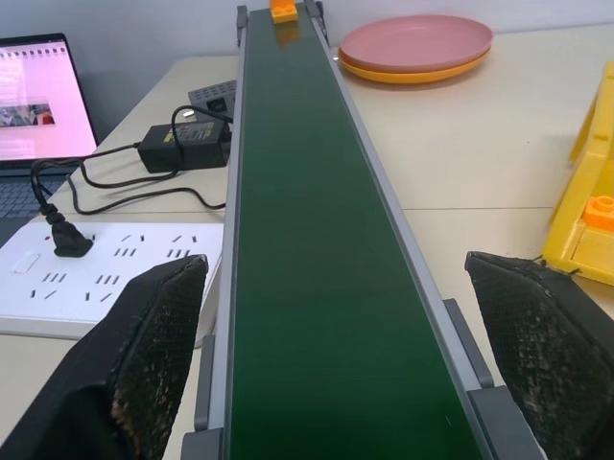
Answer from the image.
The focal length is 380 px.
Query: the spot at x=263, y=162 further from lens than the spot at x=28, y=63
Options: Yes | No
Result: No
Query: Could you check which is nearer to the camera, the spot at x=405, y=349 or the spot at x=100, y=174?
Options: the spot at x=405, y=349 | the spot at x=100, y=174
Result: the spot at x=405, y=349
Query: Estimate the camera's range to the spot at x=313, y=279.
Options: 113 millimeters | 176 millimeters | 46 millimeters | 72 millimeters
Result: 176 millimeters
Query: What distance is the spot at x=575, y=267 from the camera at?
Options: 218 millimeters | 345 millimeters
Result: 218 millimeters
